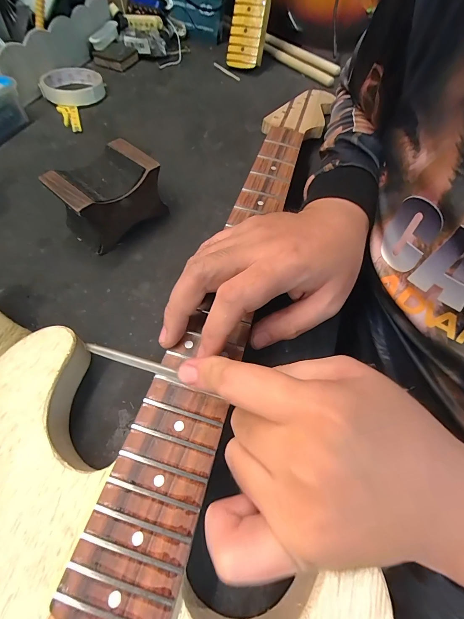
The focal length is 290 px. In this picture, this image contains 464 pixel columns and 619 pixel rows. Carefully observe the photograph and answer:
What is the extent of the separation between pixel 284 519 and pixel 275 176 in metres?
0.303

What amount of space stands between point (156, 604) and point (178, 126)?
0.498 meters

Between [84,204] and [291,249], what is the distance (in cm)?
18.0

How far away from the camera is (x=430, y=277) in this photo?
0.211 metres

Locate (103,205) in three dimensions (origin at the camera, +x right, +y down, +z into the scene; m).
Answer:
(-0.116, -0.093, 0.257)

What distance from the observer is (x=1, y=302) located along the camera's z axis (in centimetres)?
26.0

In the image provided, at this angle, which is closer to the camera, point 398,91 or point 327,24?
point 398,91

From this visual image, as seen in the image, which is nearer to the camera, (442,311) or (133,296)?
(442,311)

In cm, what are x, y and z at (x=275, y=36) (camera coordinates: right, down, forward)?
(8.1, -51.2, 53.9)

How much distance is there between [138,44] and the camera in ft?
1.601

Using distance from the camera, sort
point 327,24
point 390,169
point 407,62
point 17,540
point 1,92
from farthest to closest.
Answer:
point 327,24 → point 1,92 → point 390,169 → point 407,62 → point 17,540

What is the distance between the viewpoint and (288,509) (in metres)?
0.123

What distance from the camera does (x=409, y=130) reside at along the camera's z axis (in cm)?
20.6

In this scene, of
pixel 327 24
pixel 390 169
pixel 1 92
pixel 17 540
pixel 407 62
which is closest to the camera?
pixel 17 540

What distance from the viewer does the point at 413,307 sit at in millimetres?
224

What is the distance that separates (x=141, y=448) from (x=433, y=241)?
0.779ft

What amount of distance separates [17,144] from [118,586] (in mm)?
477

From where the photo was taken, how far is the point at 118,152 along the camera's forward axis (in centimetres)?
28.6

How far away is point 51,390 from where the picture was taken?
190 millimetres

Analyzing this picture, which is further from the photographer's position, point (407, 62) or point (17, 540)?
point (407, 62)

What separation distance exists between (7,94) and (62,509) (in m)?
0.470

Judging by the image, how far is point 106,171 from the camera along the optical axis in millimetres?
280

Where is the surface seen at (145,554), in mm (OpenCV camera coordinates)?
(-45, 126, 148)
